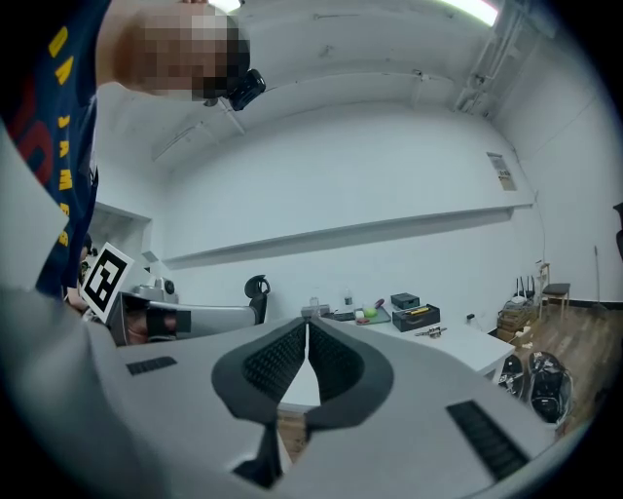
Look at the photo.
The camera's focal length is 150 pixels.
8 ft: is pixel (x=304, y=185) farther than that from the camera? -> no
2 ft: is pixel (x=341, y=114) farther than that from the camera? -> yes
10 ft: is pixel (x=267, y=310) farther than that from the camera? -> no
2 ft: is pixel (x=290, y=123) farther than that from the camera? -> yes
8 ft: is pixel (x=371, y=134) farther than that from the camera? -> no
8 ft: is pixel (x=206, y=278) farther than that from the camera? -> no
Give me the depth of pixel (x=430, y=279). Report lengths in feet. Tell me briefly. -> Somewhere near 3.6 ft.
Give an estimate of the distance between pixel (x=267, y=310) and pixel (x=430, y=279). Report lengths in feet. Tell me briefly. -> Estimated: 5.2 ft.
